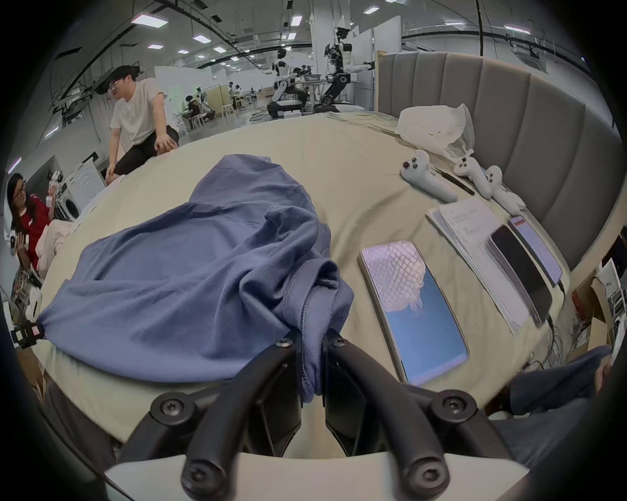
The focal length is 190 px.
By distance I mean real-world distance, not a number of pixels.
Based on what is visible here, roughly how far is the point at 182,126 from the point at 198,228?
655.0cm

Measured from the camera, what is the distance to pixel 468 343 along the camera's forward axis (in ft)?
0.415

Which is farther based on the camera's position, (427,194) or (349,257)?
(427,194)

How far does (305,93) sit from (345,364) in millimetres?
4618

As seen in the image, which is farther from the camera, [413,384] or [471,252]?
[471,252]

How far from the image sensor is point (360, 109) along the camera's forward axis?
197.1 centimetres

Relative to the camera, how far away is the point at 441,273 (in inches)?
7.15

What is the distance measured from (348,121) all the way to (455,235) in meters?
0.659

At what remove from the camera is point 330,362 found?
75 mm

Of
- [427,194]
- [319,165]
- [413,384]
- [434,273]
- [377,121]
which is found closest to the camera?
[413,384]

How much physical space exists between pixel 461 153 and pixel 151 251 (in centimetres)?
73.2

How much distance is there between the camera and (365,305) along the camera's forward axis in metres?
0.168

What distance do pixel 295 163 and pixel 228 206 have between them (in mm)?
187

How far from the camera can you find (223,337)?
5.29 inches

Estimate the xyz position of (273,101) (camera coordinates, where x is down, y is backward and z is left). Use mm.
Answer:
(-3040, -2989, 820)

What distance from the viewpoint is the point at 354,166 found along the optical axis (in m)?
0.350

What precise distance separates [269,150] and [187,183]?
227 mm

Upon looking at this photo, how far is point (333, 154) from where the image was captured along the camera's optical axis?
394 mm

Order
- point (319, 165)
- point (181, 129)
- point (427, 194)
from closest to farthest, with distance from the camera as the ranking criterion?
1. point (427, 194)
2. point (319, 165)
3. point (181, 129)

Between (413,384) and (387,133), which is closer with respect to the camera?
(413,384)

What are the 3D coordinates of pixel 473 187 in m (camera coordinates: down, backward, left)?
(-0.139, -0.301, -0.355)

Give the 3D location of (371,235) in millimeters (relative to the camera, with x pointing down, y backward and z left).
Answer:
(-19, -225, -71)

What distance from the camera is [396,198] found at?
0.895 feet
